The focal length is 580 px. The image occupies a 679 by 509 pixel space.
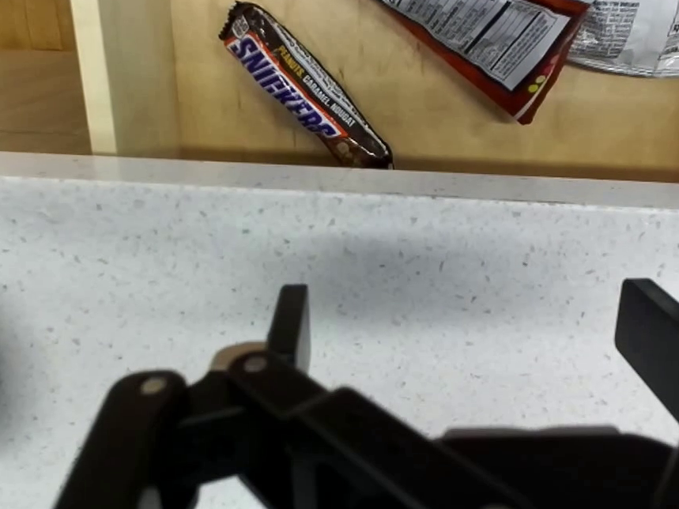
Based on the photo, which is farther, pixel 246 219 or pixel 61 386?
pixel 61 386

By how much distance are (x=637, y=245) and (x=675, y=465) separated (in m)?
0.155

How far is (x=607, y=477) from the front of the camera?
0.087 m

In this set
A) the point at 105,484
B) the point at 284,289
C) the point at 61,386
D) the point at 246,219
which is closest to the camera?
the point at 105,484

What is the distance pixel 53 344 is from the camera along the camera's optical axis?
0.828ft

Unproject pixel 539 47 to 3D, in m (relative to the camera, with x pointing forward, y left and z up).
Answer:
(0.289, -0.101, 0.105)

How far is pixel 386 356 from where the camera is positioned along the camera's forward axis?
24.2 centimetres

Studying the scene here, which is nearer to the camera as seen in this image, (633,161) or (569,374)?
(569,374)

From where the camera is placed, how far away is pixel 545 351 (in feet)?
0.771

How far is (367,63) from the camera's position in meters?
0.339

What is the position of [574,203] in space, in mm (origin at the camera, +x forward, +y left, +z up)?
(211, -87, 19)

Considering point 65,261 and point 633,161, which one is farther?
point 633,161

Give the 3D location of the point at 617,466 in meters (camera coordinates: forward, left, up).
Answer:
(0.089, -0.043, -0.033)

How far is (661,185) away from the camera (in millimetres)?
232

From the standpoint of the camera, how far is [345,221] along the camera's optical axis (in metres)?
0.220

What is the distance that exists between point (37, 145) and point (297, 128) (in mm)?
175

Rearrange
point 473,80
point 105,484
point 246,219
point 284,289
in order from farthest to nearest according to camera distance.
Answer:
point 473,80, point 246,219, point 284,289, point 105,484

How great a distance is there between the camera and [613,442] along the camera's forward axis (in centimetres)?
9.5

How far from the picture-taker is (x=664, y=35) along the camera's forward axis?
30.5 centimetres

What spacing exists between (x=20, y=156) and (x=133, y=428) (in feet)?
0.646

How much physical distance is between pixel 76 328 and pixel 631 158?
317 mm

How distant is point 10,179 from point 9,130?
238 mm

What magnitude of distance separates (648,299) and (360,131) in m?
0.218
